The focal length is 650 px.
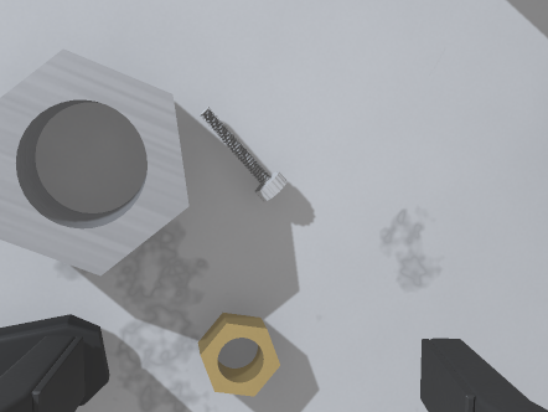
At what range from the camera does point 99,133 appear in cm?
14.2

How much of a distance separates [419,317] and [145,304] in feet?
0.219

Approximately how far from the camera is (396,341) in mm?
162

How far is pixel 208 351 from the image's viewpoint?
145mm

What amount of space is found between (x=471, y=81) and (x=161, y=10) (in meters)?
0.075

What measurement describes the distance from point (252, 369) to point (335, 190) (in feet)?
0.151

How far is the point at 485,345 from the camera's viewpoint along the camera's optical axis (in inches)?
6.55

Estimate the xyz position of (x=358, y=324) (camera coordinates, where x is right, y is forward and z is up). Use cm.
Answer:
(2.0, 15.9, -2.9)

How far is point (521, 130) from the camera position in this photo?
0.526ft

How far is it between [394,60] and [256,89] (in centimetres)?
3.3

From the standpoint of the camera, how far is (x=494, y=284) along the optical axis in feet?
0.540

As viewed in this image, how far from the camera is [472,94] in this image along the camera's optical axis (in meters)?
0.157

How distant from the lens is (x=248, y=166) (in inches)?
5.71

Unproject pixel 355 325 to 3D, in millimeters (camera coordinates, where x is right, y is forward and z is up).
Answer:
(20, 159, -29)
